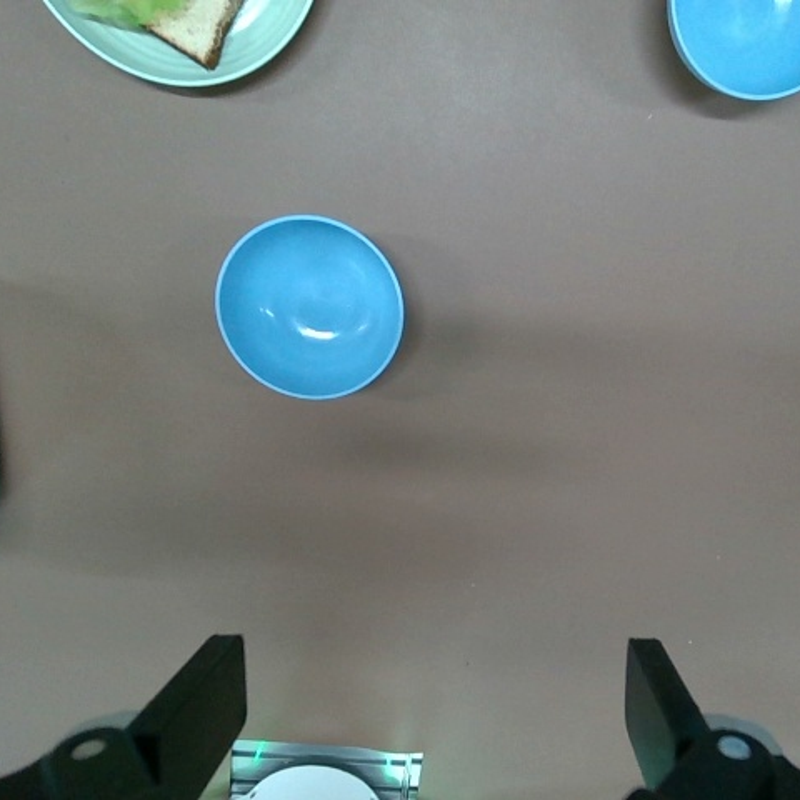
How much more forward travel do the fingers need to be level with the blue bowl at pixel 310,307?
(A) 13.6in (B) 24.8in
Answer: (A) 13.6in
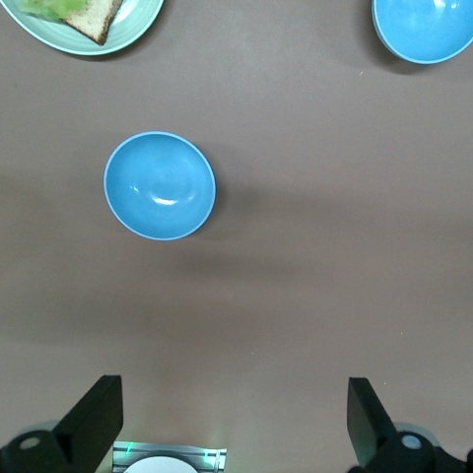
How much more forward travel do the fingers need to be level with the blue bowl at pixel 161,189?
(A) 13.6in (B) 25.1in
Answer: (A) 13.6in
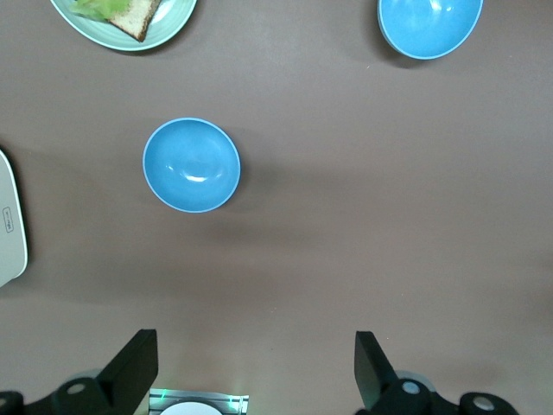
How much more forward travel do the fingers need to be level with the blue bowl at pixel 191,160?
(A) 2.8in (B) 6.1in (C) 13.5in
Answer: (C) 13.5in
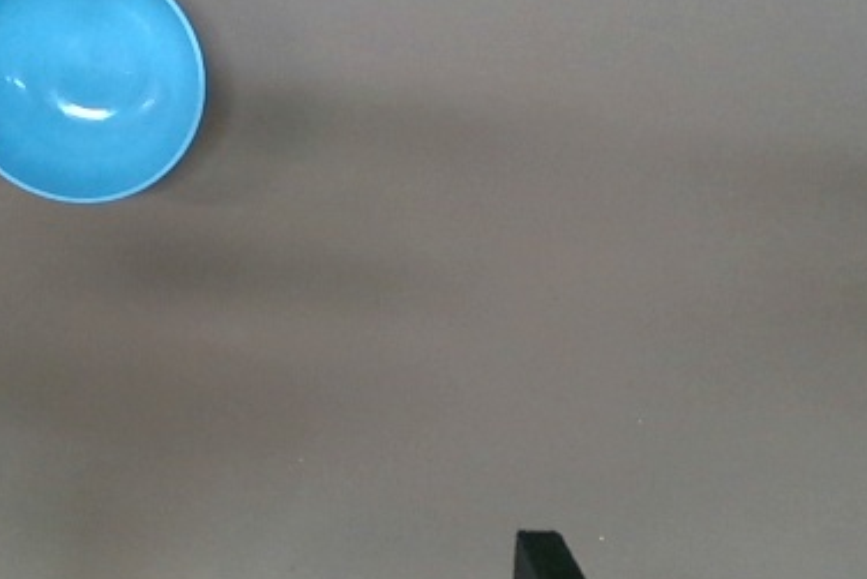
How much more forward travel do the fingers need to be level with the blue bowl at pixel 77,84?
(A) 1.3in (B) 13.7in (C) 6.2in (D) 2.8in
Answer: (B) 13.7in
